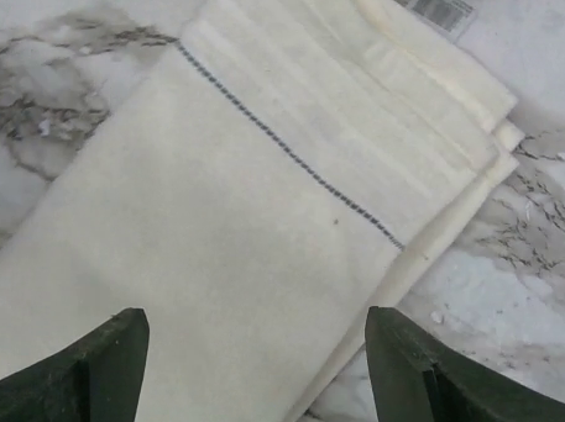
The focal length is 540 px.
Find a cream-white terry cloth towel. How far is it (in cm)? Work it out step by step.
Location: (291, 169)
Edges: (87, 144), (350, 356)
Span in pixels = √((350 - 87)² + (356 - 144)²) = 338 px
Real span ≈ 16.3 cm
Distance from the camera = focal length × real span / span in pixels = 540 × 16.3 / 338 = 26.0 cm
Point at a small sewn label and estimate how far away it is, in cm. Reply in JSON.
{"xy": [437, 5], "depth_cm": 26.2}
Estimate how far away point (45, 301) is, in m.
0.262
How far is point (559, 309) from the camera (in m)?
0.239
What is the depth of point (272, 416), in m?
0.241
